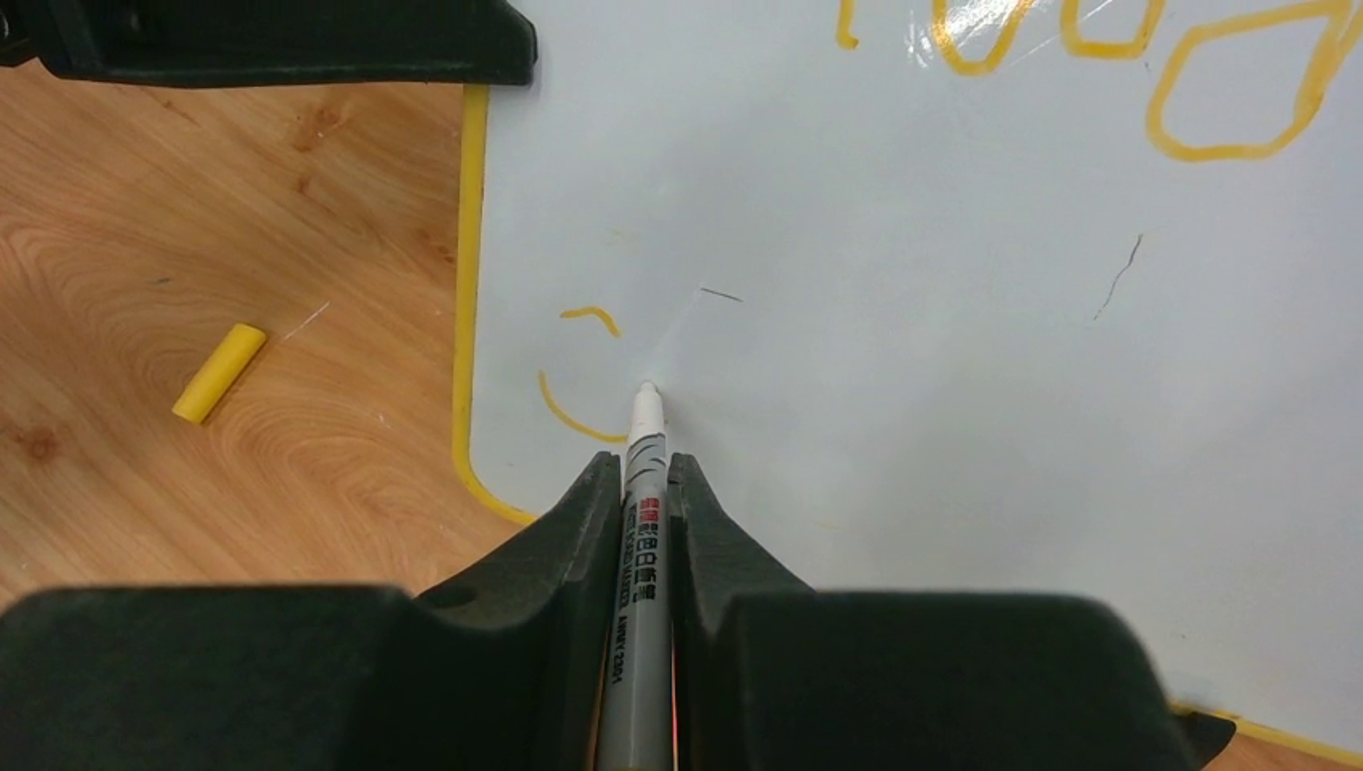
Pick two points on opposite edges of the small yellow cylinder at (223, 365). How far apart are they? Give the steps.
True size ≈ 4.1 cm
Opposite edges: (183, 416), (254, 327)
Size in the image = √((254 - 183)² + (416 - 327)²) = 114 px
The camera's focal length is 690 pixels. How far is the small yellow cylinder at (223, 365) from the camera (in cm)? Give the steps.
Distance from the camera = focal length × true size / size in the image = 690 × 4.1 / 114 = 24.8 cm
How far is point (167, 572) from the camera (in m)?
0.246
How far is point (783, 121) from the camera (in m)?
0.152
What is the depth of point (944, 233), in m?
0.158
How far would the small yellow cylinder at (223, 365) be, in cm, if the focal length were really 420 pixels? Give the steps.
Distance from the camera = focal length × true size / size in the image = 420 × 4.1 / 114 = 15.1 cm
